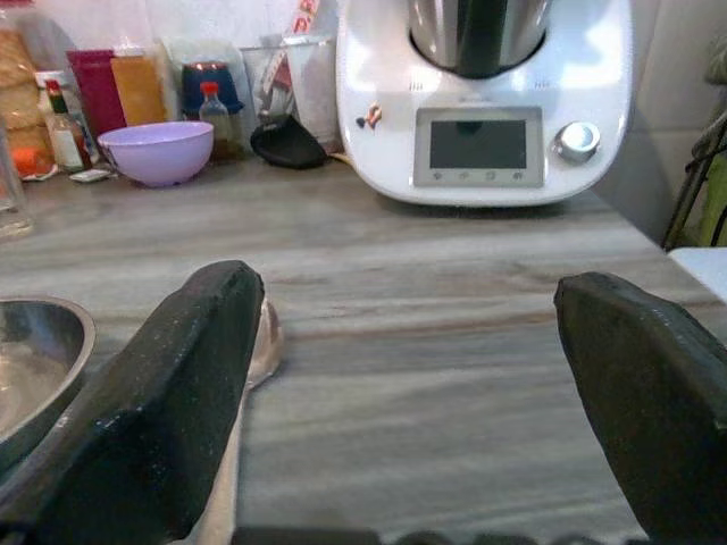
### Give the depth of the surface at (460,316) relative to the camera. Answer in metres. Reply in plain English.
The distance from the camera to the surface at (460,316) is 0.298 metres.

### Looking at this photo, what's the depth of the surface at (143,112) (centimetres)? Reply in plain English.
Looking through the camera, the surface at (143,112) is about 65.9 centimetres away.

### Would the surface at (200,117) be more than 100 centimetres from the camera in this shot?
No.

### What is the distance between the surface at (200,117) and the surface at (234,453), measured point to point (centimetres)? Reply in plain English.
A string stretched from the surface at (200,117) to the surface at (234,453) would measure 56.7 centimetres.

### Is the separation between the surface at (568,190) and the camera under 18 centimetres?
No.

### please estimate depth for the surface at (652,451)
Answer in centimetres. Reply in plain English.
The camera sees the surface at (652,451) at a depth of 7.0 centimetres.

